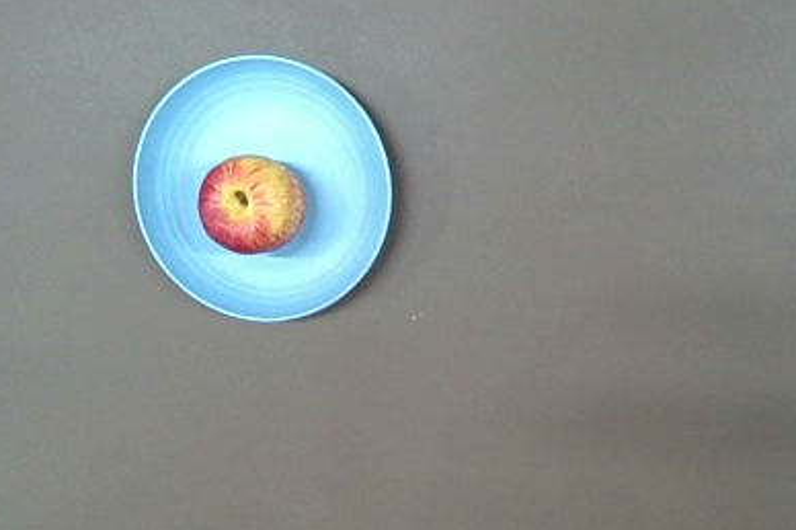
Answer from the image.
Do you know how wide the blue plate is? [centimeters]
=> 19.8 cm
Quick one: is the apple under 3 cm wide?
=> no
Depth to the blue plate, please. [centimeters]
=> 60.8 cm
